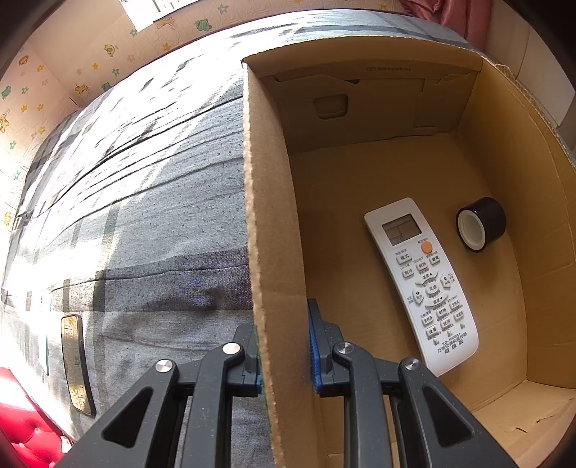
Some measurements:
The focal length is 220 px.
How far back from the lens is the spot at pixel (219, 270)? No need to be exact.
The spot at pixel (219, 270) sits about 18 cm away.
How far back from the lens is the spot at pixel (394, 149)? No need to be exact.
The spot at pixel (394, 149) sits about 18 cm away.
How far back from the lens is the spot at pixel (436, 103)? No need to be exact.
The spot at pixel (436, 103) sits about 14 cm away.
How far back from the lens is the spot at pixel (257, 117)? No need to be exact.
The spot at pixel (257, 117) sits about 10 cm away.
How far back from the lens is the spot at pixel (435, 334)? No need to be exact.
The spot at pixel (435, 334) sits about 11 cm away.
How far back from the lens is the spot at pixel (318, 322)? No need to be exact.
The spot at pixel (318, 322) sits about 10 cm away.
